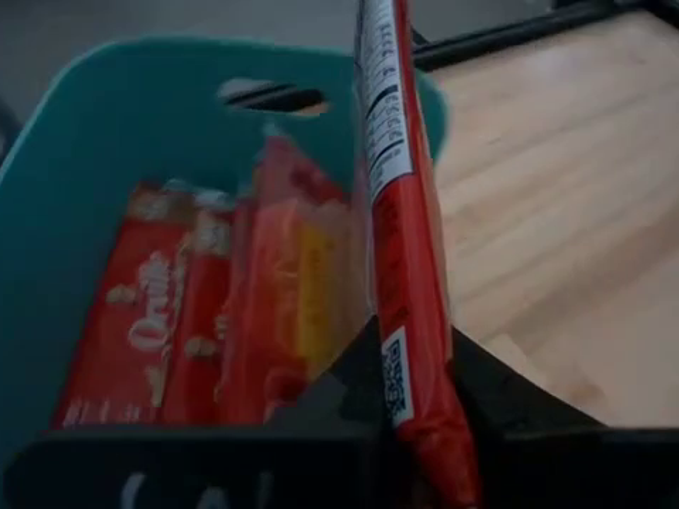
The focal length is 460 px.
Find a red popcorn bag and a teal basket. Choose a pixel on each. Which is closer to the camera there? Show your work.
Red popcorn bag: at (408, 245), depth ≈ 8.4 cm
Teal basket: at (133, 122), depth ≈ 24.4 cm
Depths: 8.4 < 24.4
Answer: red popcorn bag
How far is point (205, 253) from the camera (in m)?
0.252
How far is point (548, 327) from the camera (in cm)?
28.4
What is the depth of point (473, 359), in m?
0.079
